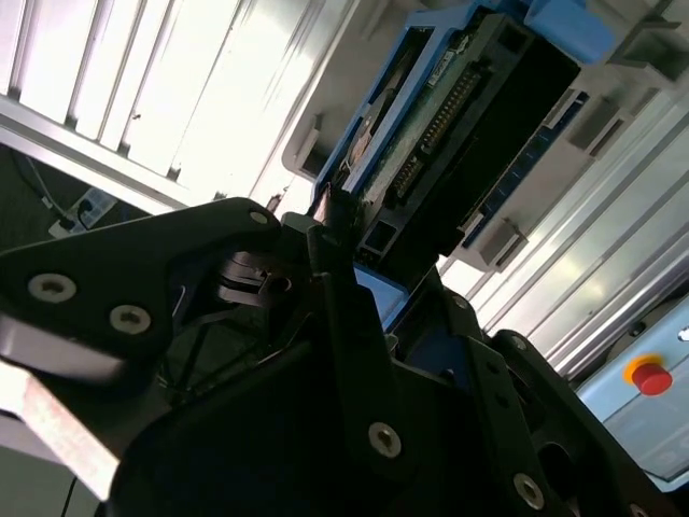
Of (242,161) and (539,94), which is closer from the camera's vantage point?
(539,94)

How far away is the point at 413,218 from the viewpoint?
12.5 centimetres

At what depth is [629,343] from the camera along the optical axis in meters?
0.393

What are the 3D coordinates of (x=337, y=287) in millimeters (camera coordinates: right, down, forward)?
(-1, 7, 98)

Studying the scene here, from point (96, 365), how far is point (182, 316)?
3.3 centimetres

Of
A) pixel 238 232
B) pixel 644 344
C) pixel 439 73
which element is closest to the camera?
pixel 238 232

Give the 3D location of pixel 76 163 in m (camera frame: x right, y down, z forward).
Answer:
(-0.206, -0.071, 0.328)

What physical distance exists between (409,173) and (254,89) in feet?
0.740

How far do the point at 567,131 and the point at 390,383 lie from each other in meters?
0.308

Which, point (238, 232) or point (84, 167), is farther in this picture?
point (84, 167)

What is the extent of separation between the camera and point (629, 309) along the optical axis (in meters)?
0.412

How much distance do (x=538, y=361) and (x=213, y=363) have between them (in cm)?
149.9

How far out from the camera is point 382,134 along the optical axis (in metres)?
0.152

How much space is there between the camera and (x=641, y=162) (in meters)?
0.338

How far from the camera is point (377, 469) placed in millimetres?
62

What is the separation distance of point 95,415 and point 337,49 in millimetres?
282

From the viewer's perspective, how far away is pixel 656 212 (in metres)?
0.361

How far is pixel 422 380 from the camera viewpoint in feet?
0.303

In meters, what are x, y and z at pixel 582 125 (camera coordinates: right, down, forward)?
(0.177, -0.096, 0.312)

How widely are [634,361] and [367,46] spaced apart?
361 mm

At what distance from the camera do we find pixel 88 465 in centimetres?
6.3

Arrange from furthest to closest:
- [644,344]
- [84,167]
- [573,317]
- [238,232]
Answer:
[573,317] > [644,344] > [84,167] > [238,232]

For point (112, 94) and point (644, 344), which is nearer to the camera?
point (112, 94)
